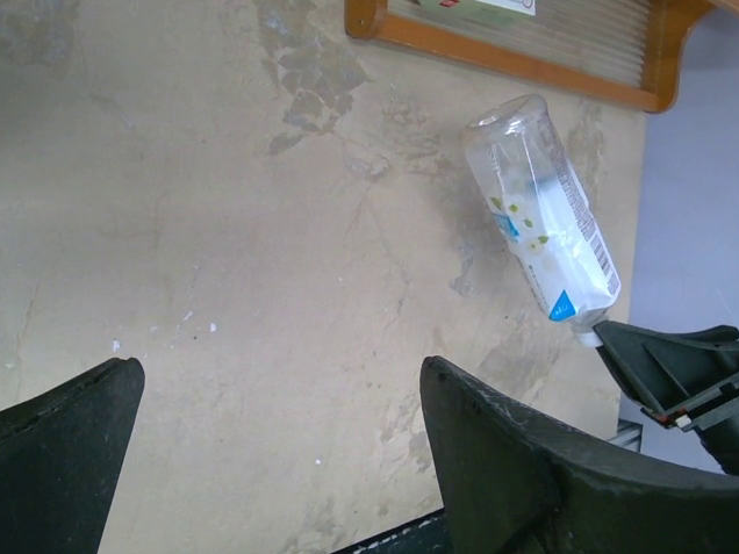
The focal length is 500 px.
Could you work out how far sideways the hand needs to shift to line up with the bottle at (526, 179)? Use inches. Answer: From here, 6.5 inches right.
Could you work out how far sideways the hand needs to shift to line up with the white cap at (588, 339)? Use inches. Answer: From here, 9.5 inches right.
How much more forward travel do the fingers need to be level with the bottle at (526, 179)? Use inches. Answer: Roughly 8.2 inches.
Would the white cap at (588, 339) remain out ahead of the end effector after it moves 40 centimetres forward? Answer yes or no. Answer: No
